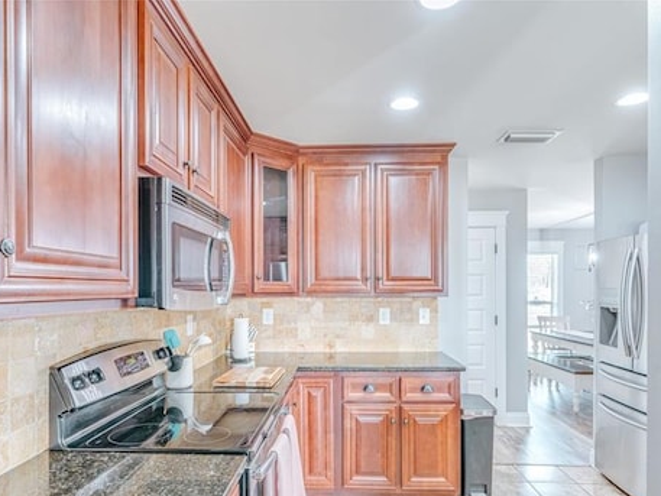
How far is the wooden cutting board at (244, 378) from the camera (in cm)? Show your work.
Edges: (214, 379), (281, 378)
Actual size ≈ 34.3 cm
Size in pixels = √((281 - 214)² + (379 - 378)²) = 67 px
Focal length ≈ 450 px
Distance = focal length · actual size / size in pixels = 450 · 34.3 / 67 = 230.4 cm
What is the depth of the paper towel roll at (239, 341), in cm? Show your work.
Edges: (240, 316), (240, 361)
Actual size ≈ 29.7 cm
Size in pixels = 361 - 316 = 45 px
Distance = focal length · actual size / size in pixels = 450 · 29.7 / 45 = 297.0 cm
